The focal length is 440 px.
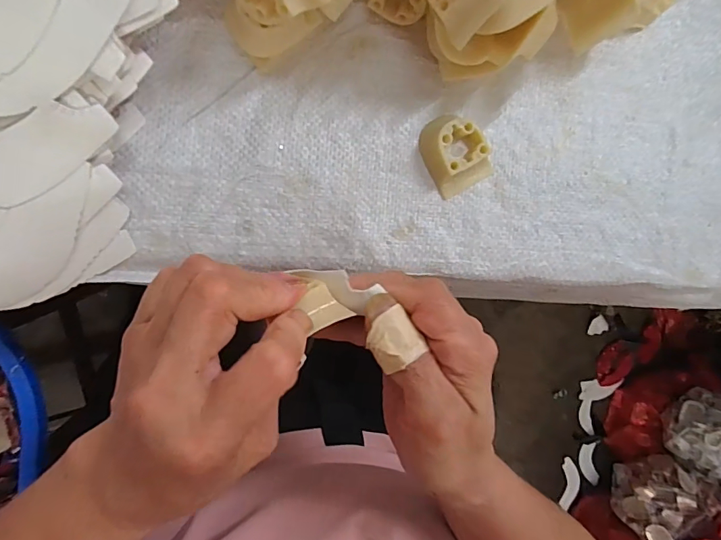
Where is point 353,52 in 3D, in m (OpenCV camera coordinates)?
(-0.004, -0.132, 0.267)

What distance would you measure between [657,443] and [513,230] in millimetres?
1075

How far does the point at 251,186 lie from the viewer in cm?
25.5

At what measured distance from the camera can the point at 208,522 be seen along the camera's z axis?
0.805ft

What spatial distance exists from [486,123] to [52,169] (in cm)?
24.7

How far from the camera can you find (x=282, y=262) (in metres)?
0.26

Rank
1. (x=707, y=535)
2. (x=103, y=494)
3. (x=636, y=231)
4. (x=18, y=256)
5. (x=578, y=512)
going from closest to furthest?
1. (x=103, y=494)
2. (x=18, y=256)
3. (x=636, y=231)
4. (x=707, y=535)
5. (x=578, y=512)

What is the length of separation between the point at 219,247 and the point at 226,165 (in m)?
0.05

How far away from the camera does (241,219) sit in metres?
0.25

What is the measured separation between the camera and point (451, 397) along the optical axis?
0.18 metres

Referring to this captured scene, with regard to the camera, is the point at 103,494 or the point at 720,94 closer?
the point at 103,494

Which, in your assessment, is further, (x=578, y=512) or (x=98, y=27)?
(x=578, y=512)

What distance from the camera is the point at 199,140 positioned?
24.8 centimetres

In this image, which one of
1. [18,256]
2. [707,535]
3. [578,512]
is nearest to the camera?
[18,256]

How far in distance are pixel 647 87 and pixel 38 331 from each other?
468 mm

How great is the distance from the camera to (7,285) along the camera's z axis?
220 millimetres

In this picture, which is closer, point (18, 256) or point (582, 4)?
point (18, 256)

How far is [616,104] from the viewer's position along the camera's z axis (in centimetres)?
30.4

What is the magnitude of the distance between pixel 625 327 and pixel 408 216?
3.503 ft

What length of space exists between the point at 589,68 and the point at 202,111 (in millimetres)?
253

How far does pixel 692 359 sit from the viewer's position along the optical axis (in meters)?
1.11

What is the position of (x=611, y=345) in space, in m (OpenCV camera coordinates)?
(0.629, 0.190, 1.118)

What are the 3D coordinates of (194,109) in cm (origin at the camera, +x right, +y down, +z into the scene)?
(-9.5, -9.1, 24.8)
